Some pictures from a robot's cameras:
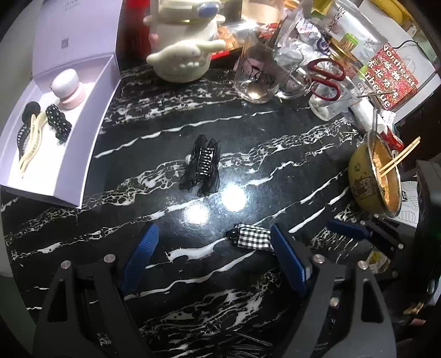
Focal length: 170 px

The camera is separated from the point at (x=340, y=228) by 15.1 centimeters.
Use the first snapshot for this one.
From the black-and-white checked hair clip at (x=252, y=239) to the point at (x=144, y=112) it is 22.2 centimeters.
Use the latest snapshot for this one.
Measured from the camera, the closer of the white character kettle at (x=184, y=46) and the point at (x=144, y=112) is the white character kettle at (x=184, y=46).
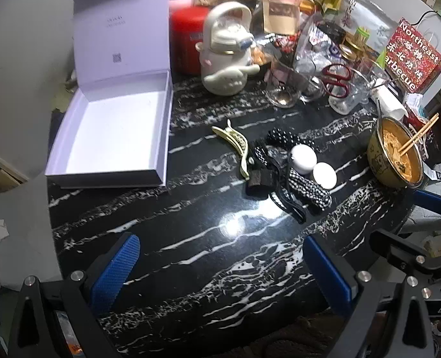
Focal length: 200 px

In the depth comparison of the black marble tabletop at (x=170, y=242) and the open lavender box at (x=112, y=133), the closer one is the black marble tabletop.
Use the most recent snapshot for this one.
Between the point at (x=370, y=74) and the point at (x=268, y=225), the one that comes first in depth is the point at (x=268, y=225).
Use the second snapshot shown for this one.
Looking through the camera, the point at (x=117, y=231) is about 28.1 centimeters away.
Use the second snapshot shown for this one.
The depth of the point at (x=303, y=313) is 24.1 centimeters.
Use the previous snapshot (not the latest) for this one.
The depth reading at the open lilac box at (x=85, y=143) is 16.6 centimeters.
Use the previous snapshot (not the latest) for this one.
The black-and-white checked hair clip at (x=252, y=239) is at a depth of 17.2 centimeters.
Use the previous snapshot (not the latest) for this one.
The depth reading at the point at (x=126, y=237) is 16.4 centimeters.
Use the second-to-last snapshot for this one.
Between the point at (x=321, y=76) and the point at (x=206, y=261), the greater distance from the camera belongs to the point at (x=321, y=76).
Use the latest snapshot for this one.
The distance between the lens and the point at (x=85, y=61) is 29.9 centimeters.
